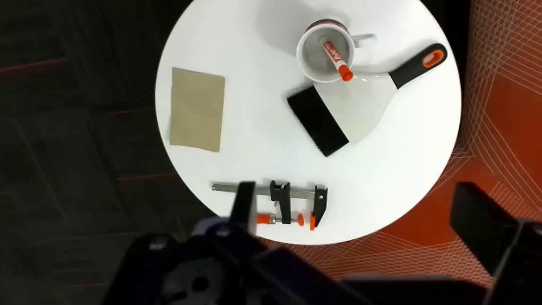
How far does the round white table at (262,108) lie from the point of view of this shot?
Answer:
720 millimeters
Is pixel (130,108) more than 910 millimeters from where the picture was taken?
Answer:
Yes
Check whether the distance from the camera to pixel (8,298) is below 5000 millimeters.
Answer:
Yes
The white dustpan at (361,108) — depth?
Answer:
684 millimeters
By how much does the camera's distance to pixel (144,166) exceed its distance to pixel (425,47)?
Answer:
956 millimeters
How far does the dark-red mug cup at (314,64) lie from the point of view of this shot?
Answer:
657 millimeters
